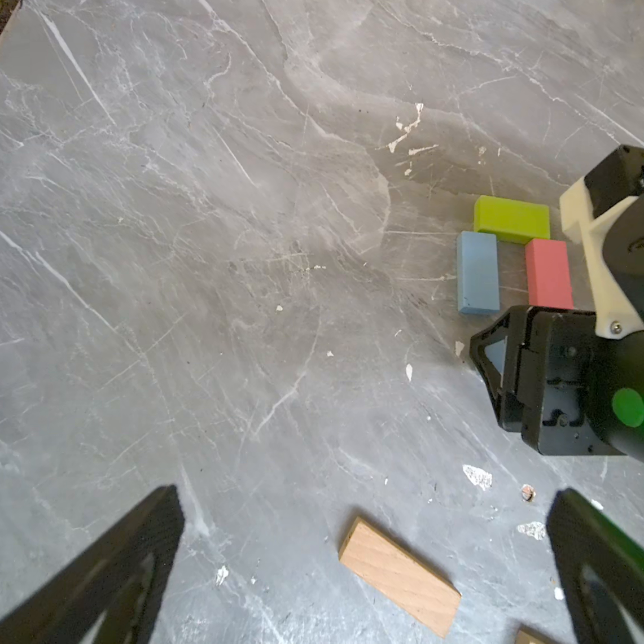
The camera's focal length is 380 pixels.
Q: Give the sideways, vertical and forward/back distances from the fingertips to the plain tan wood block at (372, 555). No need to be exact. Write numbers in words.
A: Nine millimetres right, one hundred fifty-one millimetres down, seventy-eight millimetres forward.
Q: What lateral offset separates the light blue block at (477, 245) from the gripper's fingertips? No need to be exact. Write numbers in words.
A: Ninety-five millimetres right.
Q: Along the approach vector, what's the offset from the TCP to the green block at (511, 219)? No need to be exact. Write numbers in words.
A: Two hundred forty-three millimetres.
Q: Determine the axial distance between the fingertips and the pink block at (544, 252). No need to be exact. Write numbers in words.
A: Two hundred twenty-four millimetres.
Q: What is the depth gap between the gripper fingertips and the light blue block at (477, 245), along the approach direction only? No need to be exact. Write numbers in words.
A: Two hundred twenty-four millimetres.
